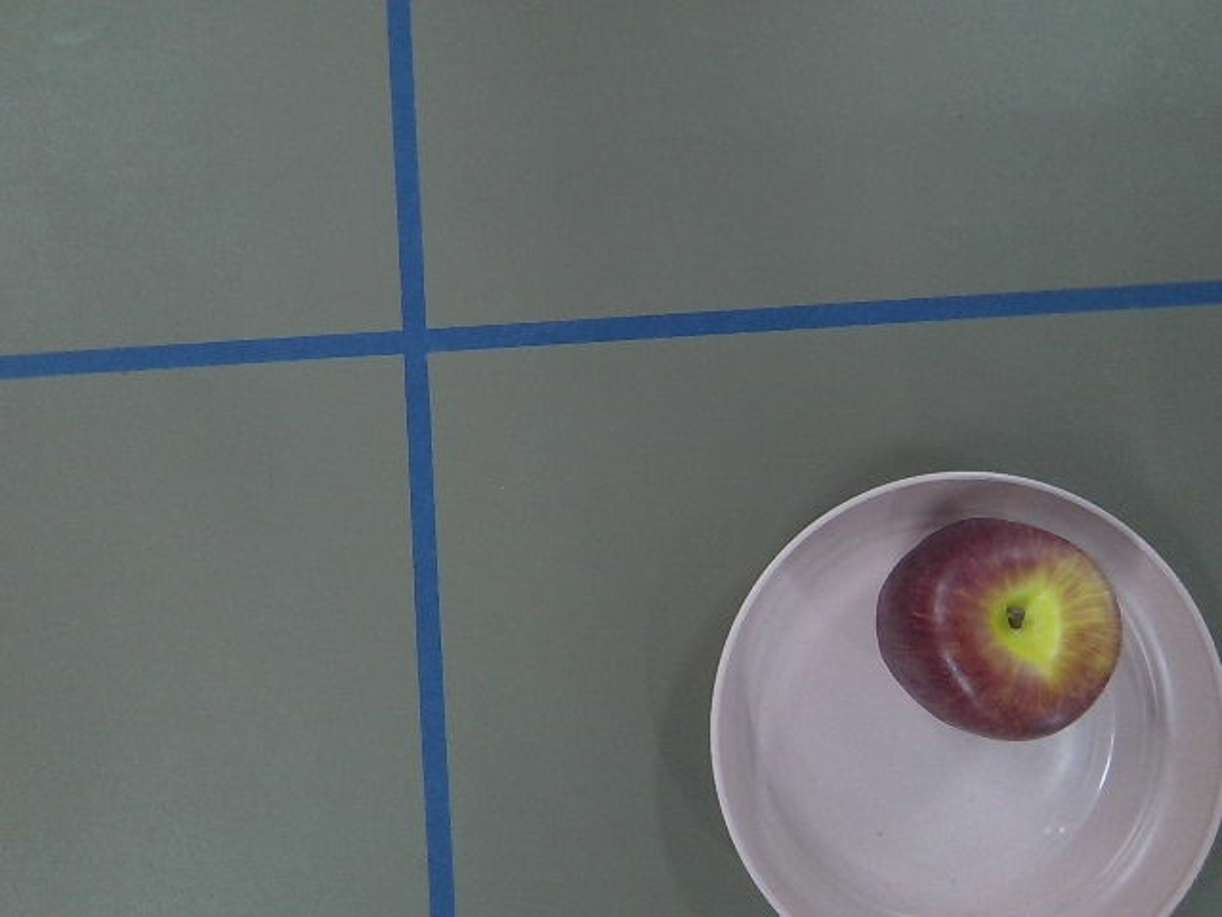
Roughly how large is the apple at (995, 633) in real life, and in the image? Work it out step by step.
Real size ≈ 7.4 cm
Endpoints: (962, 726), (1034, 527)
Size in pixels = √((1034 - 962)² + (726 - 527)²) = 212 px
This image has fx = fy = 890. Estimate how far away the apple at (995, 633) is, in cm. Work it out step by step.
Depth = focal length · real size / size in pixels = 890 · 7.4 / 212 = 31.1 cm
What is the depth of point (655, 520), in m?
0.37
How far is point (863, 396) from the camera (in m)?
0.38
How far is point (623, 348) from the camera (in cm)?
37.8
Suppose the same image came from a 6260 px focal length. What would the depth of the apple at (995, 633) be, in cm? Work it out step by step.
Depth = focal length · real size / size in pixels = 6260 · 7.4 / 212 = 218.5 cm
